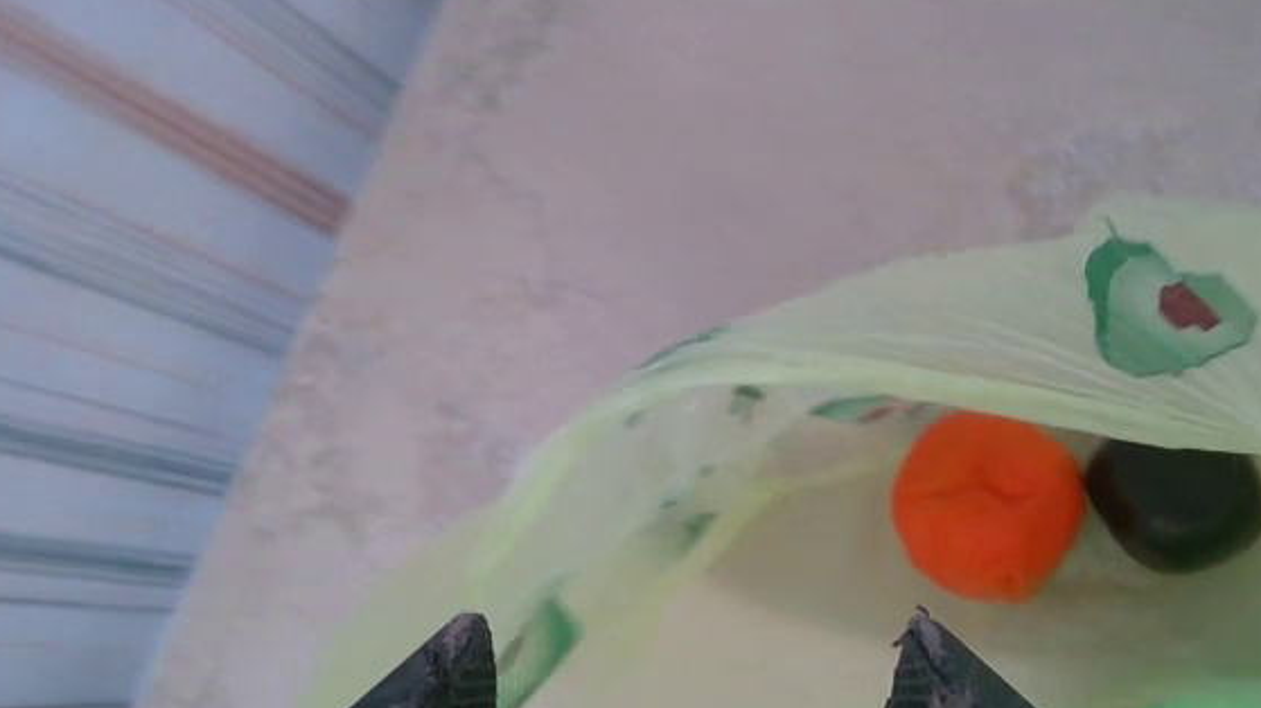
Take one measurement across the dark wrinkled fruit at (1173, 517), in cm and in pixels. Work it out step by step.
Real size ≈ 4.4 cm
Endpoints: (1168, 572), (1181, 451)
Apparent size = √((1181 − 1168)² + (572 − 451)²) = 122 px
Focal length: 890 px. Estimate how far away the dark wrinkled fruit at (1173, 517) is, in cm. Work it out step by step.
Distance = focal length × real size ÷ apparent size = 890 × 4.4 ÷ 122 = 32.1 cm
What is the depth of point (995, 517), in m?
0.321
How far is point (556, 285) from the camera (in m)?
0.534
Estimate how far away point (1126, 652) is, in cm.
34.6
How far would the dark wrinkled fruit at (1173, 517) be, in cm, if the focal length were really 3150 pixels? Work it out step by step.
Distance = focal length × real size ÷ apparent size = 3150 × 4.4 ÷ 122 = 113.6 cm
